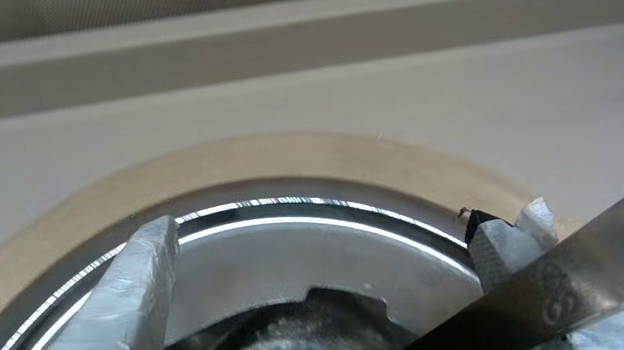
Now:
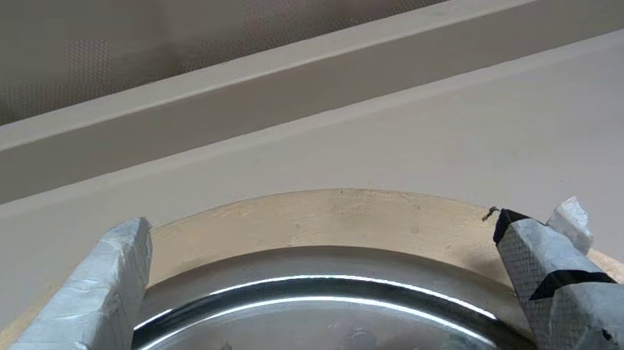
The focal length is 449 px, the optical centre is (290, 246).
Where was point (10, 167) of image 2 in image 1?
[41, 79]
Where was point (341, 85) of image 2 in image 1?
[353, 42]
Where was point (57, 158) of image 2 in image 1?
[86, 77]
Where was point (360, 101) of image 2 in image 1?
[369, 60]
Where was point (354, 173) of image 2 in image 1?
[358, 123]
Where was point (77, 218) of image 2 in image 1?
[100, 135]
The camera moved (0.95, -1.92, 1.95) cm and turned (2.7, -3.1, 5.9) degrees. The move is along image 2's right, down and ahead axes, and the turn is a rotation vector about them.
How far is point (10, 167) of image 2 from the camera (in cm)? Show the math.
In image 1: (41, 79)
Lens distortion: small
With the camera's turn undone = (41, 79) rotated by (-2.7, 3.1, -5.9) degrees = (61, 131)
Disparity in x = 61 - 10 = 51 px
Pixels from centre = 61 - 290 = -229 px
Depth = (focal length · move right - pixels from centre · move ahead) / disparity = (449 · 0.95 - (-229) · 1.95) / 51 = (426.55 - (-446.55)) / 51 = 873.1 / 51 = 17.1 cm
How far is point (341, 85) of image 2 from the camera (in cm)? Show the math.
In image 1: (353, 42)
Lens distortion: small
With the camera's turn undone = (353, 42) rotated by (-2.7, 3.1, -5.9) degrees = (356, 59)
Disparity in y = 59 - 85 = -26 px
Pixels from centre = 59 - 246 = -187 px
Depth = (focal length · move down - pixels from centre · move ahead) / disparity = (449 · (-1.92) - (-187) · 1.95) / (-26) = (-862.08 - (-364.65)) / (-26) = -497.43 / (-26) = 19.1 cm
